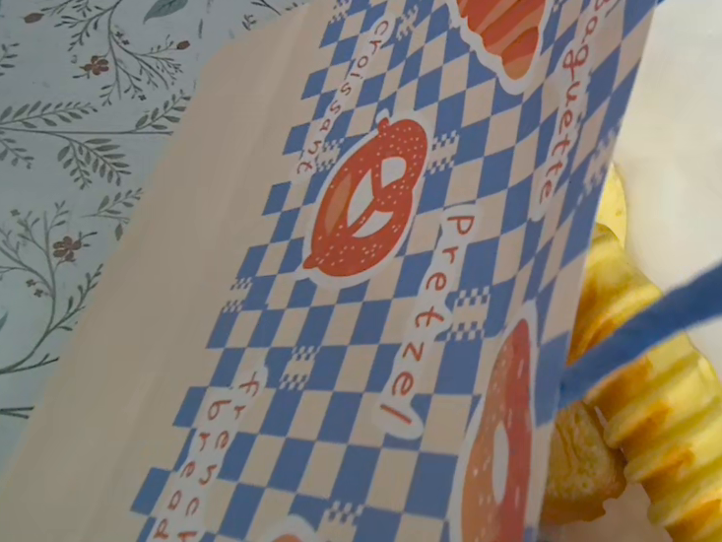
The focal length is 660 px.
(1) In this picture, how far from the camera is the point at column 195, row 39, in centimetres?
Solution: 47.0 cm
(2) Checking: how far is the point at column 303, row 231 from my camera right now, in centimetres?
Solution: 20.5 cm
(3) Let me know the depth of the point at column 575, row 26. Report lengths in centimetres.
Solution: 13.8 cm
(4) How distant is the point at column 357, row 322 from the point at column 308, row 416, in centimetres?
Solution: 2.3 cm
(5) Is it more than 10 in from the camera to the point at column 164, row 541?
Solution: No
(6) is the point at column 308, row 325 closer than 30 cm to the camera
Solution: Yes
